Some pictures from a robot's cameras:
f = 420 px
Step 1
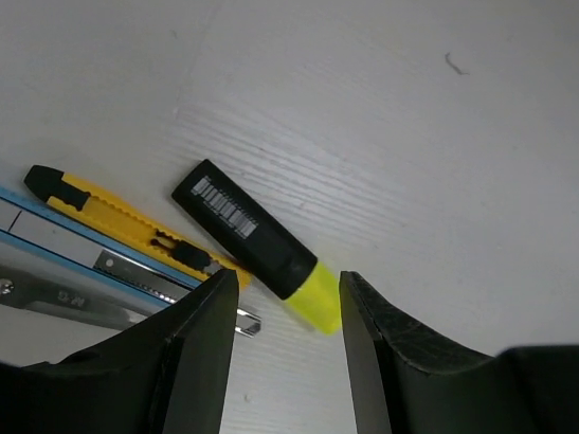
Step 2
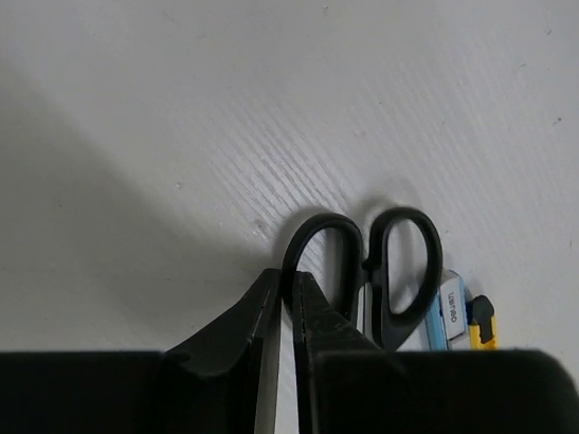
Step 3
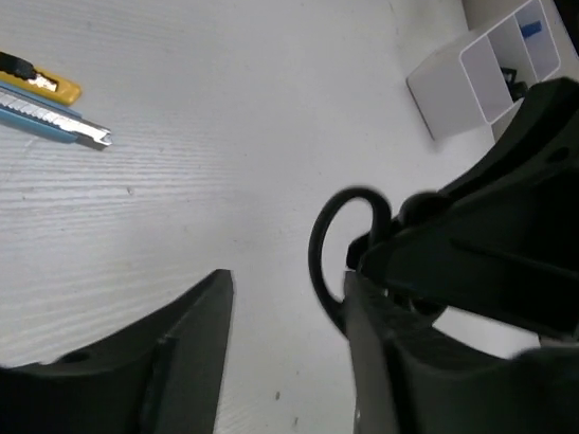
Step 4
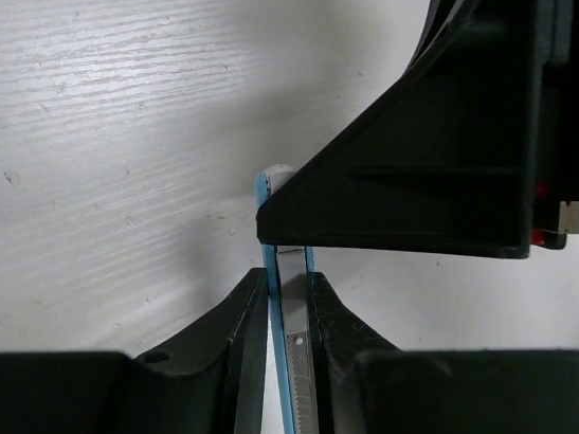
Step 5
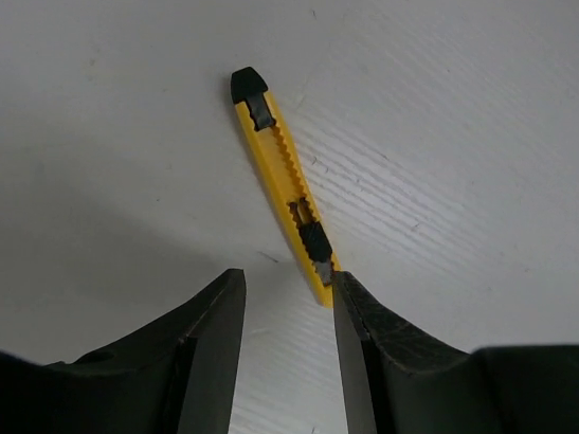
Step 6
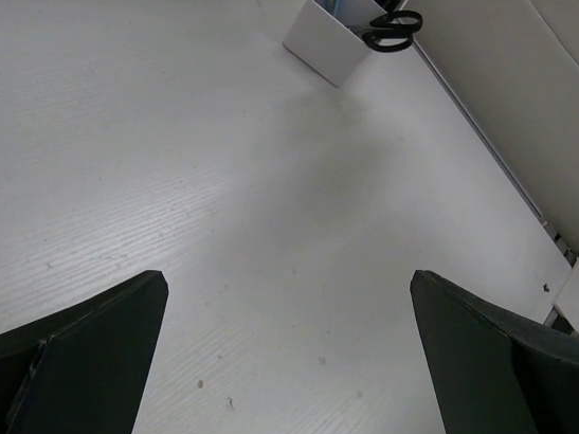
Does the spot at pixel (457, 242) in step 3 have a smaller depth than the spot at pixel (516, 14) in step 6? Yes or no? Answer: Yes
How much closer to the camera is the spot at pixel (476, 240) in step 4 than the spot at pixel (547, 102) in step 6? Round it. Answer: 51 cm
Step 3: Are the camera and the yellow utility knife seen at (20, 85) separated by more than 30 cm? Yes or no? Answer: No
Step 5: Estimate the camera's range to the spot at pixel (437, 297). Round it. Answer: 19 cm
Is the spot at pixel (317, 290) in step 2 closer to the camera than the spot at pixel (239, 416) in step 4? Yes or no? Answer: No
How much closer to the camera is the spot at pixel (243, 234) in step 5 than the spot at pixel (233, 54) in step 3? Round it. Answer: 16 cm
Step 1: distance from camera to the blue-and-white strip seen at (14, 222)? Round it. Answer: 16 cm
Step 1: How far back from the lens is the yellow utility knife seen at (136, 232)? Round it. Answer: 18 cm
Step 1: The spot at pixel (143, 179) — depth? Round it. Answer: 19 cm
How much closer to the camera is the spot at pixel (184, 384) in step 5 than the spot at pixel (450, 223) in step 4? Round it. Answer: 5 cm
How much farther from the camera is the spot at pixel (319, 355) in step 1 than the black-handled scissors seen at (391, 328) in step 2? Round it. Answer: 6 cm
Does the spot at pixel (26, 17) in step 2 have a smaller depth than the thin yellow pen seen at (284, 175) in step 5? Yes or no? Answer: Yes
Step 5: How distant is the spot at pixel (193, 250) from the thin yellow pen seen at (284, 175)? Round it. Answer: 5 cm
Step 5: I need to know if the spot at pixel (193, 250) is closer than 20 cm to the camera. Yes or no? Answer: Yes
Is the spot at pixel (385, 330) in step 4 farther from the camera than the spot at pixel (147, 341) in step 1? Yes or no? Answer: Yes
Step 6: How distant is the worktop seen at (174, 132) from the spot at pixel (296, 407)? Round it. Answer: 26 cm
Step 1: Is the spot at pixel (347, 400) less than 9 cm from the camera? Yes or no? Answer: No
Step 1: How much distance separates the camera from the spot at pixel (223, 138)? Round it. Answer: 20 cm
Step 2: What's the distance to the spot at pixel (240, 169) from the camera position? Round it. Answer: 14 cm
